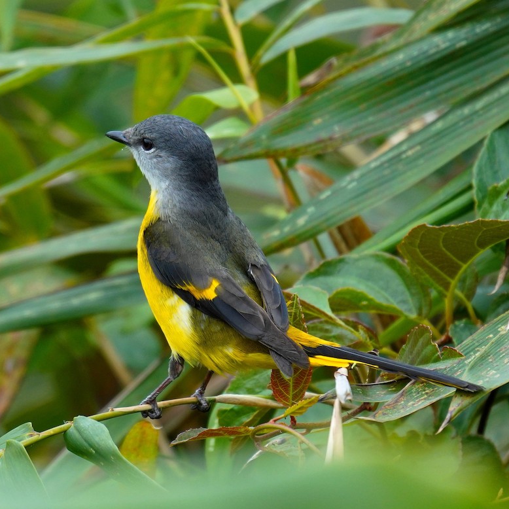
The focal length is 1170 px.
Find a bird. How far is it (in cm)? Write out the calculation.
Position in the image: (219, 271)
Edges: (112, 133), (292, 375)
Span in the image = sqrt((292 - 112)^2 + (375 - 133)^2) = 302 px
True span ≈ 11.5 cm
Distance from the camera = focal length * true span / span in the image = 1170 * 11.5 / 302 = 44.6 cm
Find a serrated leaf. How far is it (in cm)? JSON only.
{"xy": [486, 232], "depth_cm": 37.2}
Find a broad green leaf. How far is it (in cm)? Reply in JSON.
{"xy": [29, 312], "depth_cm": 49.6}
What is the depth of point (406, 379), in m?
0.366
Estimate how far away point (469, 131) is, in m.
0.447
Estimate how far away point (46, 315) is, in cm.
49.5
